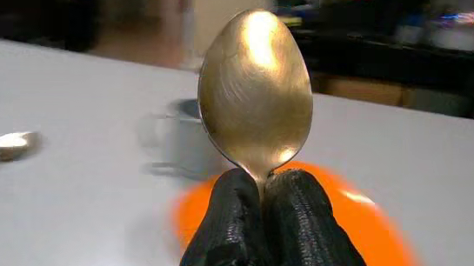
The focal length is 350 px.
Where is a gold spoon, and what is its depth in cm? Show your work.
Pixel: (255, 92)
Endpoints: (214, 40), (301, 148)
Apparent size = √((301 - 214)² + (148 - 40)²) = 139 px
Actual size ≈ 4.6 cm
Depth = focal length × actual size / apparent size = 350 × 4.6 / 139 = 11.6 cm
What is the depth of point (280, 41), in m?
0.117
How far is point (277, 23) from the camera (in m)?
0.118
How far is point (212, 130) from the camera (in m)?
0.113
